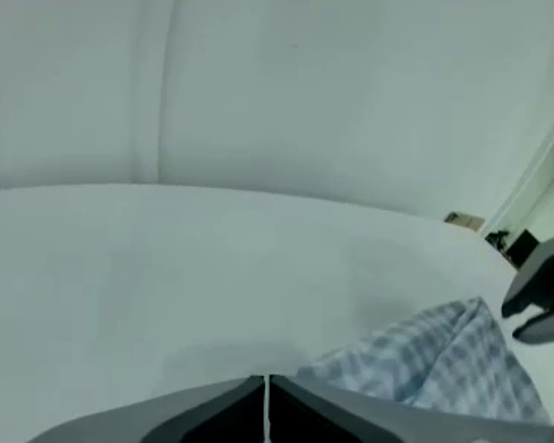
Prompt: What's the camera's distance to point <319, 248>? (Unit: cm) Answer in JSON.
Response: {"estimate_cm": 25.5}

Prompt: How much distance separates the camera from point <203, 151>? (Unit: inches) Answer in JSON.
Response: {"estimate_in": 13.1}

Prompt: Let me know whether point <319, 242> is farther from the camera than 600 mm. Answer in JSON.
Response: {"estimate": false}

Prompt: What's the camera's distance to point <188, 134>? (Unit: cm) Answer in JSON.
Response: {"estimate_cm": 31.2}

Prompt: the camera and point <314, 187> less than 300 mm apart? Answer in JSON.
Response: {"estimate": false}

